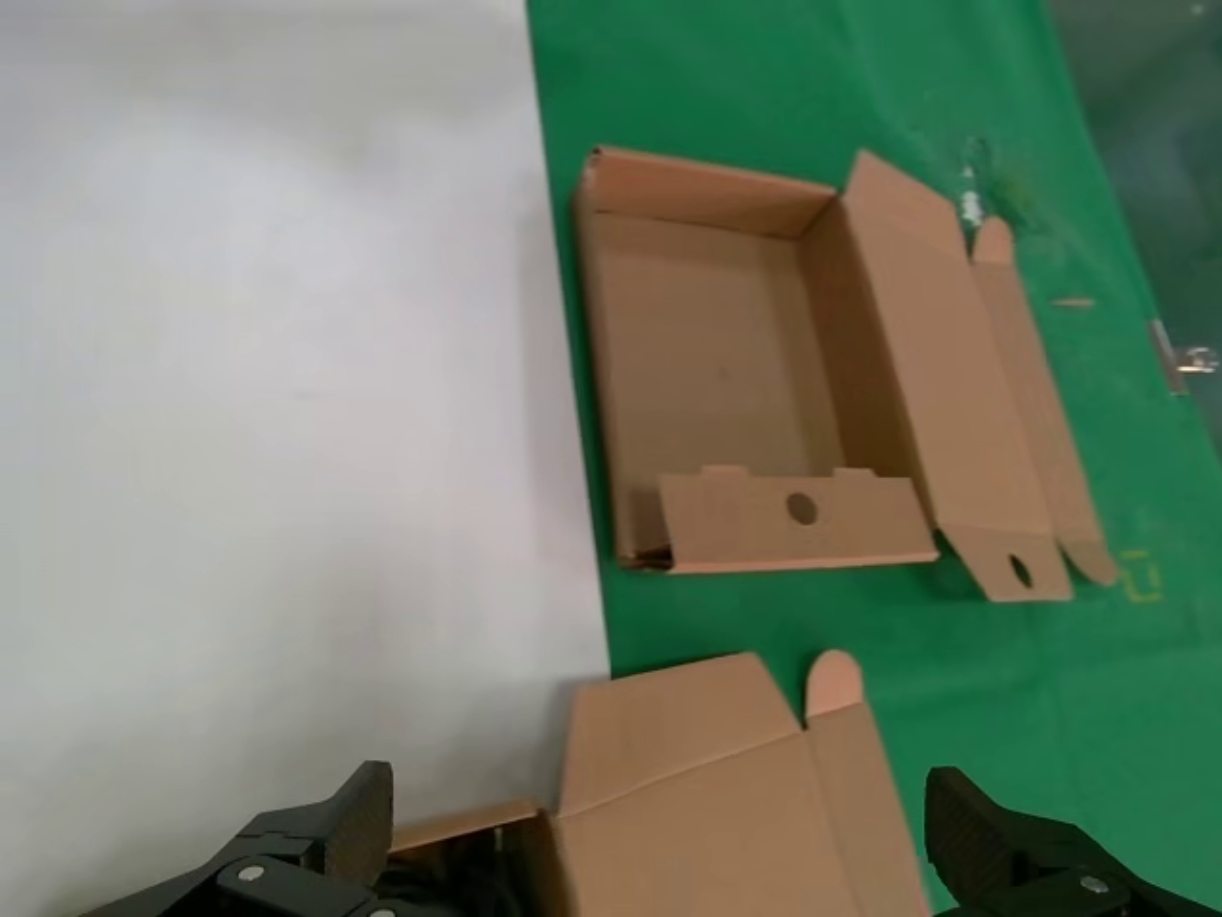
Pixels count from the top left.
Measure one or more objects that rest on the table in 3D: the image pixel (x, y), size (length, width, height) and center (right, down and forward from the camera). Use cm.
1. open cardboard box: [793, 375], [40.2, 30.6, 4.7], [17.4, -5.7, 48.9] cm

